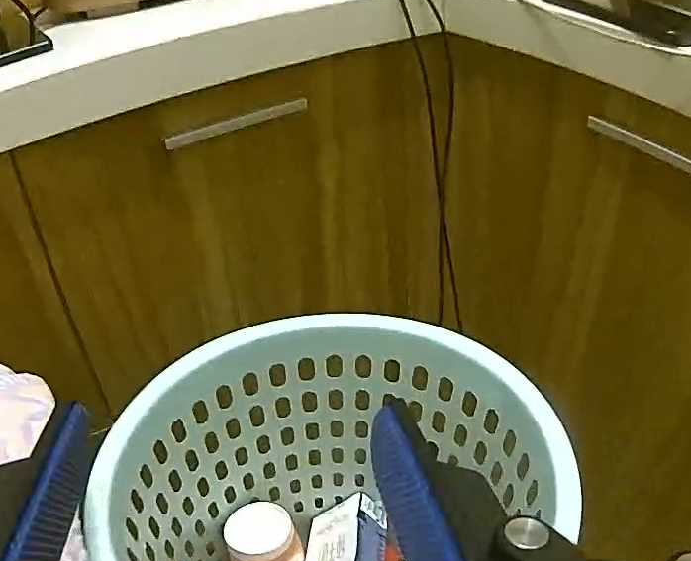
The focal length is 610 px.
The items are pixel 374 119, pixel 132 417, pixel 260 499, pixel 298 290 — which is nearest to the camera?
pixel 132 417

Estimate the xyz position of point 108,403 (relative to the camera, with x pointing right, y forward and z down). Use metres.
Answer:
(-0.250, 0.608, 0.133)

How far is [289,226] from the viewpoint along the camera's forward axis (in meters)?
0.627

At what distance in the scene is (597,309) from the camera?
57.9 centimetres

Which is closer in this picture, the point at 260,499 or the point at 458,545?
the point at 458,545

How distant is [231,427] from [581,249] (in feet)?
1.223

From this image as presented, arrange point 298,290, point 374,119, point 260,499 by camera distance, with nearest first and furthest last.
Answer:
point 260,499, point 374,119, point 298,290

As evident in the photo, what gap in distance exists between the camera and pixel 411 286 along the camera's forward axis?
2.565 ft

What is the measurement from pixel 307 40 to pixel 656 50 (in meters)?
0.301

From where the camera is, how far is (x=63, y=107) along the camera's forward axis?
0.425 metres

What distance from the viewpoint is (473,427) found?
39.6cm

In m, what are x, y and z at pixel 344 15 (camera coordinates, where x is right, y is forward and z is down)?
(0.005, 0.524, -0.242)

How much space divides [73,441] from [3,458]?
0.679 feet

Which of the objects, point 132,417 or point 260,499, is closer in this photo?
point 132,417

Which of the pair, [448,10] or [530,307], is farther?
[530,307]

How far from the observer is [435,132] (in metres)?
0.640

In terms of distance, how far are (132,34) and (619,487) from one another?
0.688m

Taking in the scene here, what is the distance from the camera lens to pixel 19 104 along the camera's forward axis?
1.320ft

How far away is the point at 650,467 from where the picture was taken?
22.36 inches

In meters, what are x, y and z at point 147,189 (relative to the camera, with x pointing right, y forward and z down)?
(-0.175, 0.517, -0.081)

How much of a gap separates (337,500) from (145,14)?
50.0 centimetres

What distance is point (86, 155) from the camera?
1.536ft

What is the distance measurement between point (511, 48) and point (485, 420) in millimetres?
348
